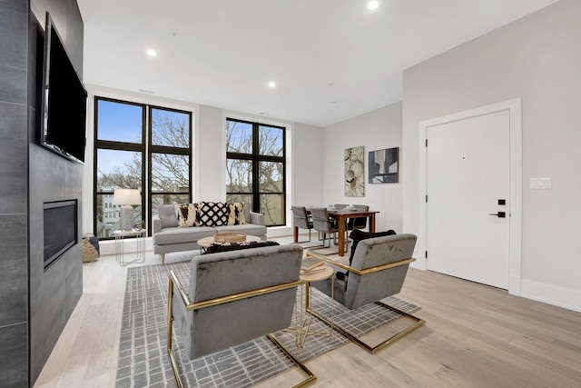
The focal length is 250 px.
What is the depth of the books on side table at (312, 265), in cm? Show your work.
Opposite edges: (300, 267), (323, 262)
Actual span ~ 18.5 cm
Span in the image = sqrt((323 - 300)**2 + (267 - 262)**2) = 24 px
Distance from the camera = focal length * actual span / span in the image = 250 * 18.5 / 24 = 192.7 cm
